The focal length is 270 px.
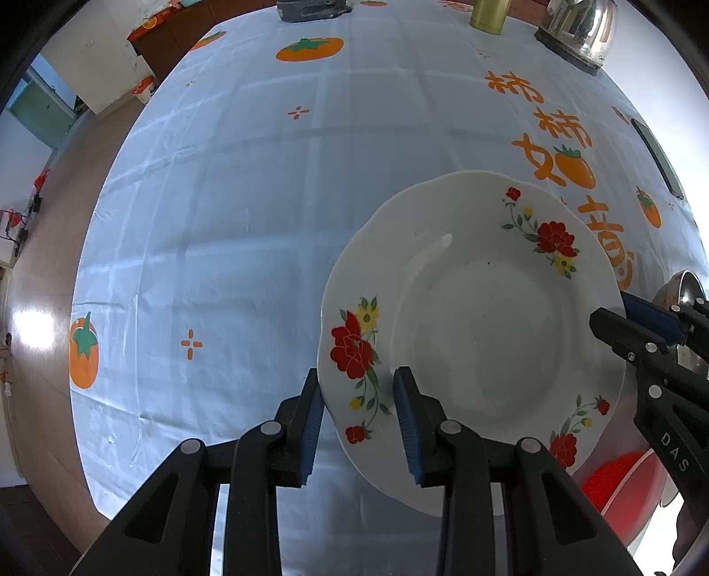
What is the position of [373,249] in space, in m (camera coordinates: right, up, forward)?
(0.007, 0.024, 0.115)

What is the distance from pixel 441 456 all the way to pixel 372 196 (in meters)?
0.16

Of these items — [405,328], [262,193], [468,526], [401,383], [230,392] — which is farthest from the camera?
[262,193]

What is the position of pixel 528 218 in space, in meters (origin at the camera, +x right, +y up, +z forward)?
(0.093, 0.047, 0.122)

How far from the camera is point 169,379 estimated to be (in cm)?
16.3

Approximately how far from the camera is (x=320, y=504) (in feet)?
0.47

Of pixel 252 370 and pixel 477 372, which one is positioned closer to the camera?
pixel 477 372

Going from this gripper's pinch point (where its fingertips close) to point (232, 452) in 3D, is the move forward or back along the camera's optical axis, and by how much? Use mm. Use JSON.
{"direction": "back", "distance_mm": 61}

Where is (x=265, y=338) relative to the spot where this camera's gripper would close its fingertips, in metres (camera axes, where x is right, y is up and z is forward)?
(-0.058, 0.014, 0.034)

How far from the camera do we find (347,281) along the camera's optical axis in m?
0.11

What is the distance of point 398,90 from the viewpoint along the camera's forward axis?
0.659 ft

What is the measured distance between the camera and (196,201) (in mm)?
189

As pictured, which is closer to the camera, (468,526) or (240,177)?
(468,526)

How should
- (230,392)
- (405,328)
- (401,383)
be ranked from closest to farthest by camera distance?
(401,383) → (405,328) → (230,392)

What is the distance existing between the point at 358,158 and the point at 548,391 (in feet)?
0.68

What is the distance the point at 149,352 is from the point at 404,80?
343 millimetres

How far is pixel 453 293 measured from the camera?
0.447ft

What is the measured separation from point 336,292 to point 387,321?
30 mm

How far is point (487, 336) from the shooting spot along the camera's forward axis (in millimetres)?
136

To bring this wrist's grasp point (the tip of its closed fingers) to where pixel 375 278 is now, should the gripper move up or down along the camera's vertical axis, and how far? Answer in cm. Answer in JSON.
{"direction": "up", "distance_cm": 4.7}

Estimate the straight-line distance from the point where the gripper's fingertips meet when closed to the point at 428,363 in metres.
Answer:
0.04

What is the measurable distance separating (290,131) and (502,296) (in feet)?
0.69

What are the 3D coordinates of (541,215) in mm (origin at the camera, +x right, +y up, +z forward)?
(101, 50, 119)

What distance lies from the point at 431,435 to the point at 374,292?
0.218 feet

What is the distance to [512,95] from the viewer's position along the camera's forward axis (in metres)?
0.20

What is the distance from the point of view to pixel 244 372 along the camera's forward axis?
0.530ft

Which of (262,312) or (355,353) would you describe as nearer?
(355,353)
